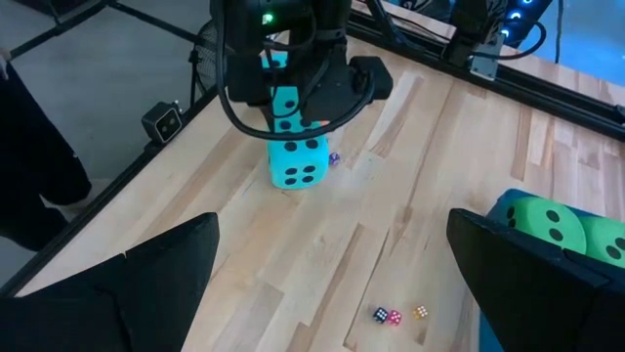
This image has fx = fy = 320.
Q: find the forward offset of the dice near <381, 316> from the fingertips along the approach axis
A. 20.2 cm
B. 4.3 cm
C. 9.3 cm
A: A.
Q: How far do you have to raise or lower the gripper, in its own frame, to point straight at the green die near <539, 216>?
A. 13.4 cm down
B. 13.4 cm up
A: A.
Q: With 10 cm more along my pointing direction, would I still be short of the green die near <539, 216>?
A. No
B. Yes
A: B.
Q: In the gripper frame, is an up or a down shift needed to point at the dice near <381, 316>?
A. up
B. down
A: B.
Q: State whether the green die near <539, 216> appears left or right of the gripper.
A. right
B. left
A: A.
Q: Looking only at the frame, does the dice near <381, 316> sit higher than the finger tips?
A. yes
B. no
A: B.
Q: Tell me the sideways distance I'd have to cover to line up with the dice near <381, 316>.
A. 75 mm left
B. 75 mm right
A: B.
